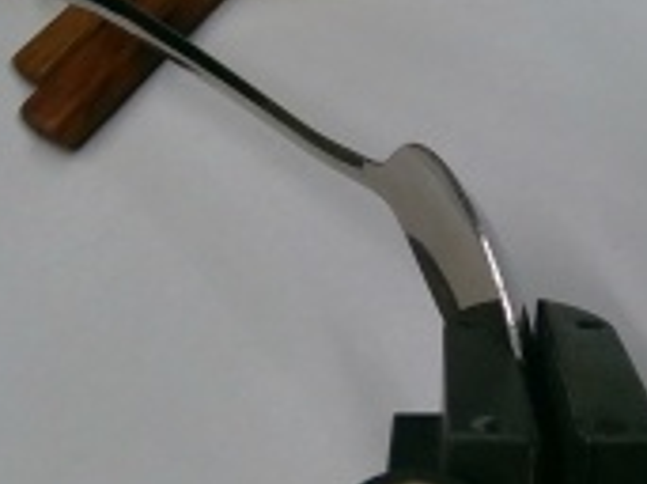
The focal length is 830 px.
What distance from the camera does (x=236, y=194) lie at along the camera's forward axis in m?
0.195

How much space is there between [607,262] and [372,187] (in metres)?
0.051

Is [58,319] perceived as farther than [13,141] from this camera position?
No

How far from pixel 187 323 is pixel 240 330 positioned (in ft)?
0.042

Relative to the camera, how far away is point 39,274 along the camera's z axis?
20.0 centimetres

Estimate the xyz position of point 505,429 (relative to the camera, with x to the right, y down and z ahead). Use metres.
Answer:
(0.017, 0.017, 0.073)

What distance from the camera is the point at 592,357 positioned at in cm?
8.4

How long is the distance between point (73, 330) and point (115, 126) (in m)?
0.060

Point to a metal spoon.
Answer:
(395, 172)

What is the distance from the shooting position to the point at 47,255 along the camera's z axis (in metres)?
0.203

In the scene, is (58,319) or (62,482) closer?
(62,482)

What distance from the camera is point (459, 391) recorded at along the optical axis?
0.080 m

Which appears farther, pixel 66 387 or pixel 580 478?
pixel 66 387

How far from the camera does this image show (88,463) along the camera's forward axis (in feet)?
0.547

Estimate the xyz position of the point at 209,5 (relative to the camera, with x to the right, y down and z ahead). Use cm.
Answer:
(-2.9, -6.3, 23.3)

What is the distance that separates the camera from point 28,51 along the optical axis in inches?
9.12

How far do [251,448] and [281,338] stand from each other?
2.3 centimetres

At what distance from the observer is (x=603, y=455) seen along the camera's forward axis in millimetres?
69
